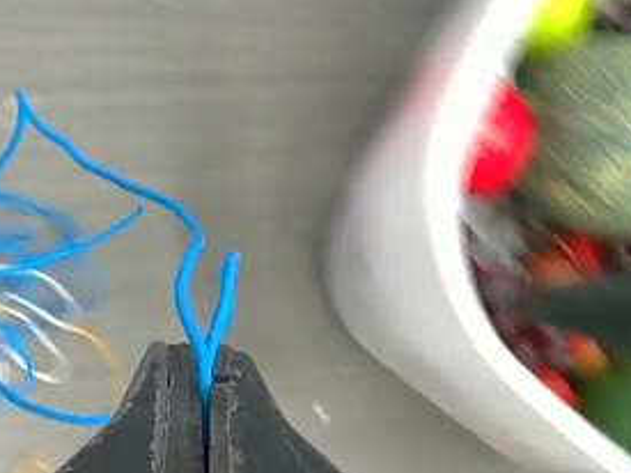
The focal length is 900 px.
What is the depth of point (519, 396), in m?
0.408
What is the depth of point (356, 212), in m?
0.490
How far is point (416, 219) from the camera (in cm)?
41.4
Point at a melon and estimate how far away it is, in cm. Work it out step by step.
Position in the image: (625, 113)
Opposite edges: (619, 35), (619, 239)
Size in pixels = 239 - 35 = 204 px
True size: about 12.0 cm
Depth = focal length * true size / size in pixels = 900 * 12.0 / 204 = 52.9 cm
